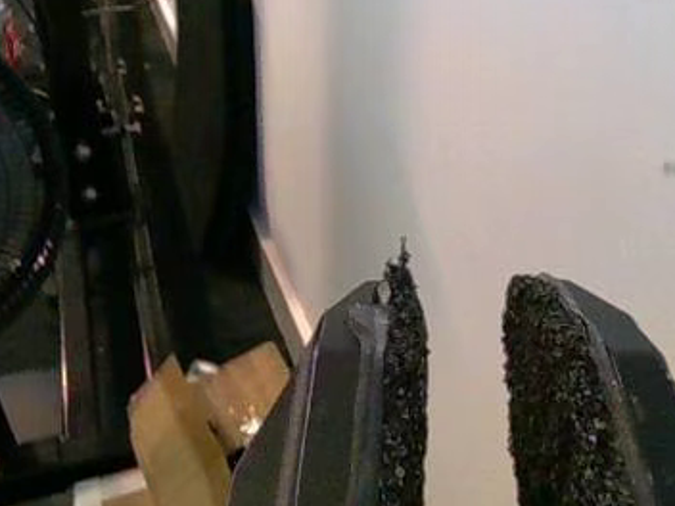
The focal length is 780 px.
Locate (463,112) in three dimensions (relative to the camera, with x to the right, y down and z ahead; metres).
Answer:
(0.083, -0.093, 0.506)

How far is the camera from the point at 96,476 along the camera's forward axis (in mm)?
867

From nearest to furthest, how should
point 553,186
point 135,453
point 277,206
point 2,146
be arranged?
point 553,186 → point 2,146 → point 135,453 → point 277,206

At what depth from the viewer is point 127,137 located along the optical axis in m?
1.110

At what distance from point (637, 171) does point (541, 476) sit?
295mm

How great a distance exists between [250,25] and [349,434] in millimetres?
999

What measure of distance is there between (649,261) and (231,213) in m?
0.924

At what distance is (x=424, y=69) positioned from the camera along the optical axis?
550 mm

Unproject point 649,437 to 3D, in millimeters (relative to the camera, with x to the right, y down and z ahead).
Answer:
(29, 17, 71)

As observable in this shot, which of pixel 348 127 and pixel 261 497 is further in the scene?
pixel 348 127

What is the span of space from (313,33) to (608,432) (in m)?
0.755

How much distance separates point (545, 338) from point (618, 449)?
22mm

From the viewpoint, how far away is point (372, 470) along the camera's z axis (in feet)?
0.233

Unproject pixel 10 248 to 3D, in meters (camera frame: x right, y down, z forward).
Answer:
(-0.299, -0.005, 0.737)

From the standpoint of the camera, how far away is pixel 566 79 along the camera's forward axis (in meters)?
0.390

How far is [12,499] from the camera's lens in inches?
34.12

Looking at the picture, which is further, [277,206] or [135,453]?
[277,206]

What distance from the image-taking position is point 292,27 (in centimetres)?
84.6

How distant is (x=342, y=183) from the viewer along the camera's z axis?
2.594ft

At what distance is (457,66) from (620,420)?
0.453 metres

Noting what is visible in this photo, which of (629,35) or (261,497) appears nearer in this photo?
(261,497)

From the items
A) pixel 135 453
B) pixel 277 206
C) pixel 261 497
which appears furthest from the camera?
pixel 277 206

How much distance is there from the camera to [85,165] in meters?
1.105
